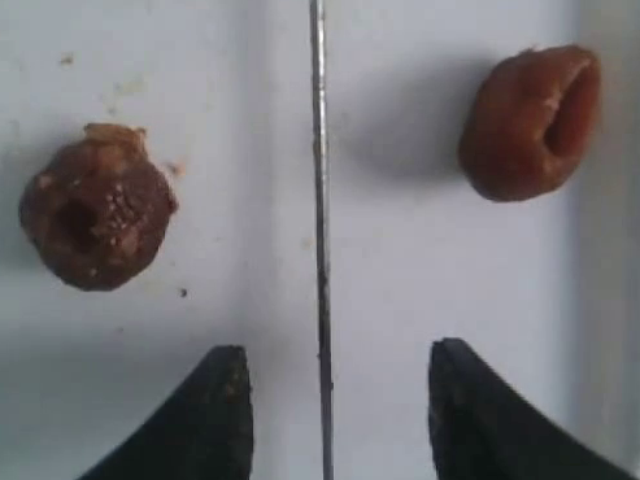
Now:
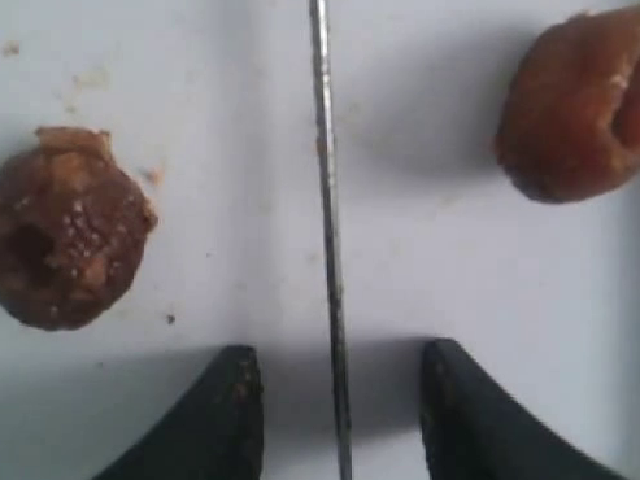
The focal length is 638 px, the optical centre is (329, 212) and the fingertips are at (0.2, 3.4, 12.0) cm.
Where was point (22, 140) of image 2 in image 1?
[71, 135]
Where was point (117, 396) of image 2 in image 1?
[136, 358]
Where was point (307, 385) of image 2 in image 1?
[298, 353]
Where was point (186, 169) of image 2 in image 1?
[204, 164]
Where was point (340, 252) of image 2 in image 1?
[329, 236]
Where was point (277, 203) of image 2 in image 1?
[278, 196]
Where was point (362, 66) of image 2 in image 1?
[353, 86]
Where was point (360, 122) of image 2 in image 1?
[348, 130]
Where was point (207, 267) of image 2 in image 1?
[217, 249]
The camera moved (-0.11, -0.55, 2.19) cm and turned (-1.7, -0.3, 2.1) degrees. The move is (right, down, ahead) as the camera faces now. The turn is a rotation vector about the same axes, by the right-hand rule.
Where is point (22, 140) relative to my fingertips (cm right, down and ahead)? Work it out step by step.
Same point in image 1: (71, 135)
Lens distortion: small
Corrected for the turn = (71, 135) rotated by (1.7, 0.3, -2.1) degrees = (71, 125)
Shift in x = 71 − 22 = 49 px
Pixels from centre = 71 − 329 = -258 px
Depth = (focal length × move right − pixels from centre × move ahead) ÷ shift = (638 × (-0.11) − (-258) × 2.19) ÷ 49 = (-70.18 − (-565.02)) ÷ 49 = 494.84 ÷ 49 = 10.1 cm
Right of the camera = (x − centre x) × depth ÷ focal length = (22 − 329) × 10.1 ÷ 638 = -4.9 cm
Down from the camera = (y − centre y) × depth ÷ focal length = (140 − 212) × 10.1 ÷ 638 = -1.1 cm
Offset = (right, down, depth) − fingertips = (-4.9, -1.1, 10.1) − (0.2, 3.4, 12.0) = (-5.1, -4.5, -1.9) cm
Between the fingers? no
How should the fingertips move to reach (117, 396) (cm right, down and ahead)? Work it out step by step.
Same point in image 1: (136, 358)
Lens distortion: small
Corrected for the turn = (136, 358) rotated by (1.7, 0.3, -2.1) degrees = (146, 345)
Shift in y = 345 − 396 = -51 px
Pixels from centre = 345 − 212 = 133 px
Depth = (focal length × move down − pixels from centre × move ahead) ÷ shift = (638 × (-0.55) − 133 × 2.19) ÷ (-51) = (-350.9 − 291.27) ÷ (-51) = -642.17 ÷ (-51) = 12.6 cm
Right of the camera = (x − centre x) × depth ÷ focal length = (117 − 329) × 12.6 ÷ 638 = -4.2 cm
Down from the camera = (y − centre y) × depth ÷ focal length = (396 − 212) × 12.6 ÷ 638 = 3.6 cm
Offset = (right, down, depth) − fingertips = (-4.2, 3.6, 12.6) − (0.2, 3.4, 12.0) = (-4.4, 0.2, 0.6) cm
Between the fingers? maybe
